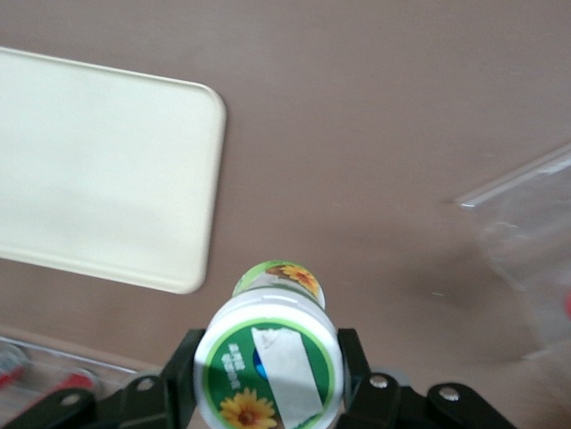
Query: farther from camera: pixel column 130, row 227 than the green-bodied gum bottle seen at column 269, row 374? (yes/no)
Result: yes
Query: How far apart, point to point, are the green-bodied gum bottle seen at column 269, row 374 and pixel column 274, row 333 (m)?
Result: approx. 0.014m
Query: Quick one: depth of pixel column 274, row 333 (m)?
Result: approx. 0.129m
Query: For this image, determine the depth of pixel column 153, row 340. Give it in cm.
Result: approx. 53.5cm
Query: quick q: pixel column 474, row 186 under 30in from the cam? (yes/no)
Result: yes
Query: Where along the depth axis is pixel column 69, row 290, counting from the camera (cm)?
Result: approx. 53.0cm
